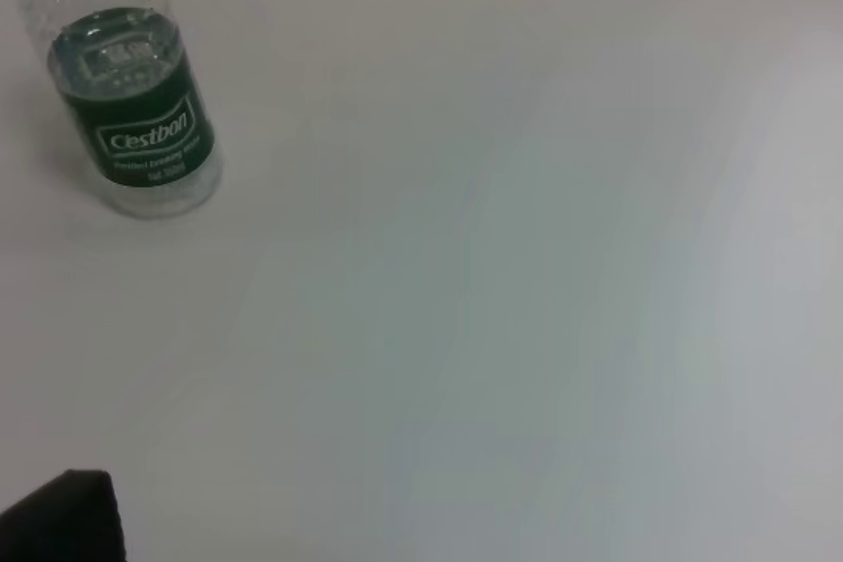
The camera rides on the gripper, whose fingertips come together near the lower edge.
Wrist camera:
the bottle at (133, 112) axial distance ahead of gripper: 26.5 cm
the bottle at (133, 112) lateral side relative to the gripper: Left
